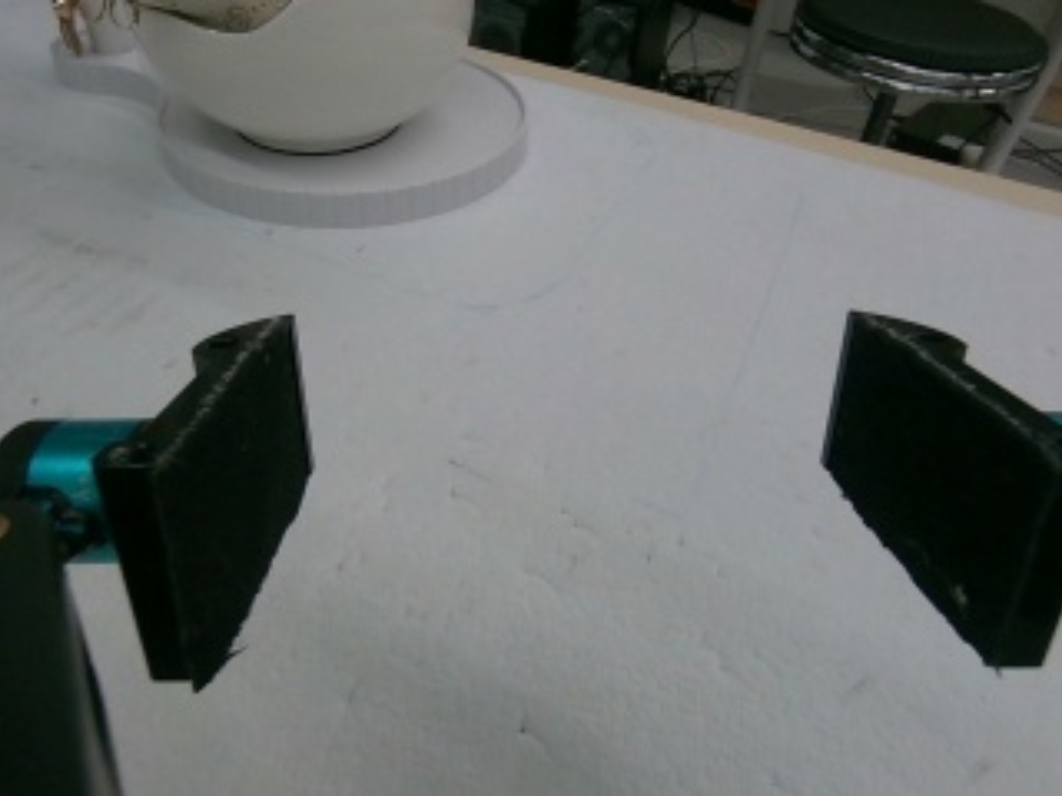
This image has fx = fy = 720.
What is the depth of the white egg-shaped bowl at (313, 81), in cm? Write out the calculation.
Physical size ≈ 10.9 cm
Edges: (160, 76), (449, 76)
Size in the image = 449 - 160 = 289 px
Distance = focal length · physical size / size in the image = 720 · 10.9 / 289 = 27.2 cm
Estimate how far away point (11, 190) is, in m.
0.290
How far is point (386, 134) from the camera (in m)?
0.312
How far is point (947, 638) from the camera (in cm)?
17.1
